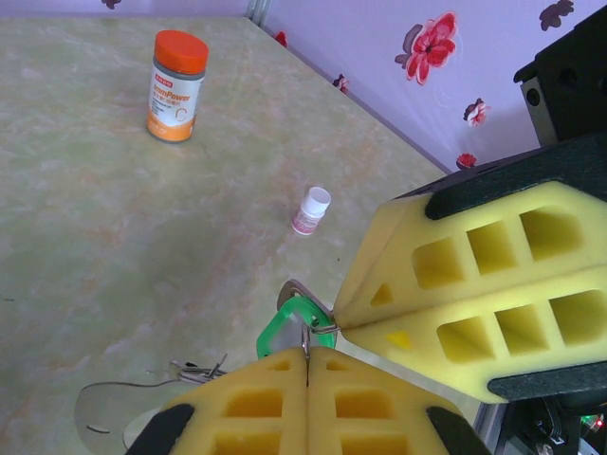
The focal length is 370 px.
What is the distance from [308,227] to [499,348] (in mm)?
332

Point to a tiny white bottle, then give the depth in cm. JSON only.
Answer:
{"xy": [309, 210], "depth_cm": 39.4}

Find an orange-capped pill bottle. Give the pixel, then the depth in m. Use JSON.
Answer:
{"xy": [178, 85], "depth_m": 0.376}

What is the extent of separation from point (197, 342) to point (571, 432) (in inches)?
14.58

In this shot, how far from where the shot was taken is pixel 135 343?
0.275m

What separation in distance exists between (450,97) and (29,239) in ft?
2.105

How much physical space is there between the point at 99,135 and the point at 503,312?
0.424 m

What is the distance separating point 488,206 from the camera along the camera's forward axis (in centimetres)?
7.9

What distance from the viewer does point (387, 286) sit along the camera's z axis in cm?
8.8

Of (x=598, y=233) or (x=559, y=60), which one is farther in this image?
(x=559, y=60)

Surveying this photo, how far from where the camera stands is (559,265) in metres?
0.077

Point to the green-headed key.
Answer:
(281, 327)

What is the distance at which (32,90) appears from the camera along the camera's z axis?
0.401m

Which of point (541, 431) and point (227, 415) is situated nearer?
point (227, 415)

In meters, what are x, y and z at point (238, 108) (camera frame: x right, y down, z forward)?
(-0.093, -0.170, 0.534)

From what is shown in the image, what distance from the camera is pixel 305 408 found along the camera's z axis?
0.210ft

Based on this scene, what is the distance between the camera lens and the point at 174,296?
1.021 ft

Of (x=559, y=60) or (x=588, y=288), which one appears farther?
(x=559, y=60)

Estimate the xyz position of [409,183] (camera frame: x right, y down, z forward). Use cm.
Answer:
(16.6, -6.9, 58.4)

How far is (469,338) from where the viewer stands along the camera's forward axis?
89 mm
